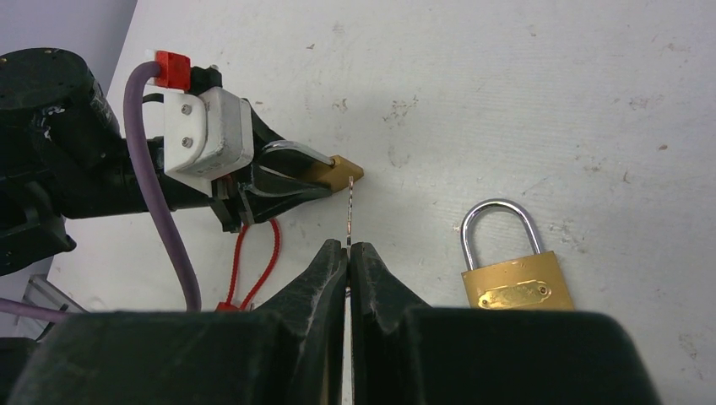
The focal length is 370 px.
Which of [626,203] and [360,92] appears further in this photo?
[360,92]

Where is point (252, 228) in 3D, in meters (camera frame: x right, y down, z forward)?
(-0.117, 0.030, 0.416)

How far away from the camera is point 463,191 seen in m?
0.306

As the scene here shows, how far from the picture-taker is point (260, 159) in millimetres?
289

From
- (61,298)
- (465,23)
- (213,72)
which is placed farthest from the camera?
(61,298)

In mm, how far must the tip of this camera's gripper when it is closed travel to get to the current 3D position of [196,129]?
111

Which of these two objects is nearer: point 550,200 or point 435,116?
point 550,200

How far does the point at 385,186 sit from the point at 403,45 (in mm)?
144

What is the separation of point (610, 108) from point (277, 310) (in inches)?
11.46

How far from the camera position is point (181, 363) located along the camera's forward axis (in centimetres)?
3.1

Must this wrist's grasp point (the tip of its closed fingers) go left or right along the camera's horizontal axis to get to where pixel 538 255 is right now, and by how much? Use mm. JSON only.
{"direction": "right", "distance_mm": 133}

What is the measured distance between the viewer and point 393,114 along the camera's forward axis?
0.354 metres

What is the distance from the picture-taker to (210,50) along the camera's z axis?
524 mm

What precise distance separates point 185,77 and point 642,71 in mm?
306

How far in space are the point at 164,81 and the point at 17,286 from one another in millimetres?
698

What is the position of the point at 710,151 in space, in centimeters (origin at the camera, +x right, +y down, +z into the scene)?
(22.8, -3.3, 23.3)

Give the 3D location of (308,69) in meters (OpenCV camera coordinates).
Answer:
(-0.054, -0.152, 0.421)

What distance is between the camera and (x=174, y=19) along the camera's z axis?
592mm

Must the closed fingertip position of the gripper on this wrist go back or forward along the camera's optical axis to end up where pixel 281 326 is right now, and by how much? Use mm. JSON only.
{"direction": "back", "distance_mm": 109}

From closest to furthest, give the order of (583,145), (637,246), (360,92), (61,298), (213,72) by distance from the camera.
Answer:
(213,72) < (637,246) < (583,145) < (360,92) < (61,298)

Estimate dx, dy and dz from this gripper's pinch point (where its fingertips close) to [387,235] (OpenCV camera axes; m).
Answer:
(0.032, 0.012, 0.183)

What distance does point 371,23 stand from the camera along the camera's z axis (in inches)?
15.33

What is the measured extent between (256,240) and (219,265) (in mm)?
63

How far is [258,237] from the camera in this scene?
40.8 centimetres

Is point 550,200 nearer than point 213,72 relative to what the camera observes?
No

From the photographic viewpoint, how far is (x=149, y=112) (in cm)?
57.0

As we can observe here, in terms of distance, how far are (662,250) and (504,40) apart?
0.201 m
